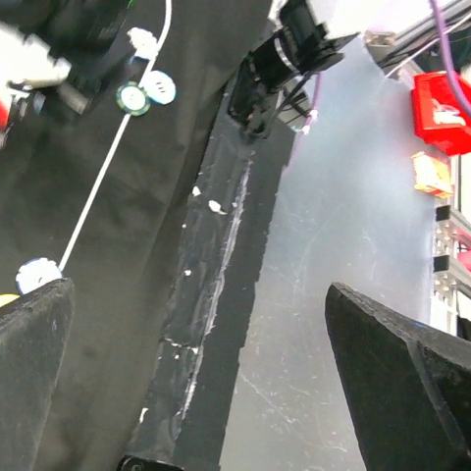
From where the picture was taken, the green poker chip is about 470mm away.
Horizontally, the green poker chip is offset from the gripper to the left.
